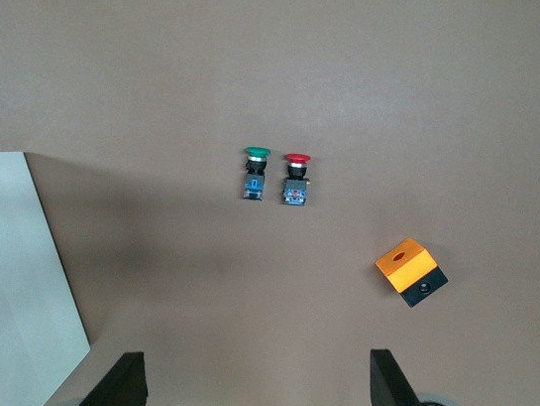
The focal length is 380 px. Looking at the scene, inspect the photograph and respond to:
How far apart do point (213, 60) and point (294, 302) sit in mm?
414

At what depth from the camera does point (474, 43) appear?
584 millimetres

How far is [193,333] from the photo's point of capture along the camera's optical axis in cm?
67.0

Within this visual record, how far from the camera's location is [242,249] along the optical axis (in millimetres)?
643

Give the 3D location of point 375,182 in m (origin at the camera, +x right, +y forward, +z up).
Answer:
(0.171, 0.621, 0.034)

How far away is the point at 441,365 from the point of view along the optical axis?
2.221 feet

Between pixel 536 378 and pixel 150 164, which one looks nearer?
pixel 150 164

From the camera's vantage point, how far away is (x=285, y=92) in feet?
1.968

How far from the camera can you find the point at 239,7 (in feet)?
1.903

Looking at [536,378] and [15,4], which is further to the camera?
[536,378]

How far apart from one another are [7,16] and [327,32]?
1.559 ft

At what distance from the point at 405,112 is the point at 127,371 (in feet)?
1.888

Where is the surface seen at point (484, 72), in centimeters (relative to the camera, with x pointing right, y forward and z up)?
(33.4, 59.1, 20.3)

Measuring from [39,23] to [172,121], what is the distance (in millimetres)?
238

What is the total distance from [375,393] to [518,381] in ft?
2.423

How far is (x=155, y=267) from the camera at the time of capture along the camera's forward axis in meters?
0.650

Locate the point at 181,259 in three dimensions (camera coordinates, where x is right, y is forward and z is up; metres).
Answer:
(-0.148, 0.647, -0.095)

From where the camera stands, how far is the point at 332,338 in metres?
0.670

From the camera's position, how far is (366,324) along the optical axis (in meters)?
0.664

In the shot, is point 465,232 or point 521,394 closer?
point 465,232
